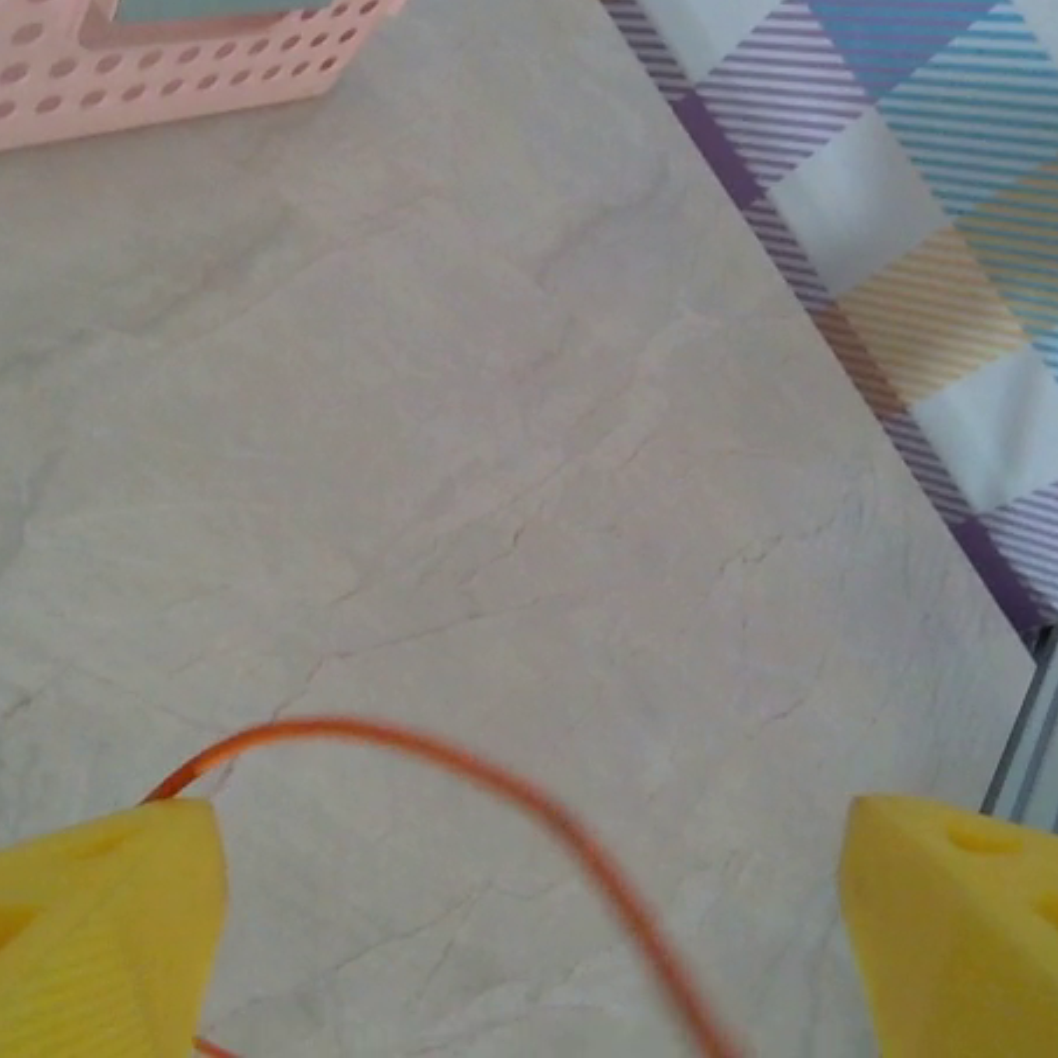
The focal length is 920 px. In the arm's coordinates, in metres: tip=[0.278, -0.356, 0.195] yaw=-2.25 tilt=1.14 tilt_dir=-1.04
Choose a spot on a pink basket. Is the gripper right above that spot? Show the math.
Pink basket: at (1, 64)
Where the gripper would land: (81, 979)
Offset right in the image ~ -0.084 m
Offset up in the image ~ 0.206 m
Image right, in the arm's axes = (cos(yaw), sin(yaw)) = (cos(-2.25), sin(-2.25)) = (-0.628, -0.778)
Image up, in the arm's axes = (-sin(yaw), cos(yaw)) = (0.778, -0.628)
Move = offset right * image right + offset up * image up = -0.084 * (-0.628, -0.778) + 0.206 * (0.778, -0.628) = (0.213, -0.064) m
New position = tip + move = (0.278, -0.356) + (0.213, -0.064) = (0.491, -0.420) m
Distance to move = sqrt(0.213**2 + (-0.064)**2) = 0.222 m
Lined up (within 0.02 m)? 0.222 >= 0.02, so no
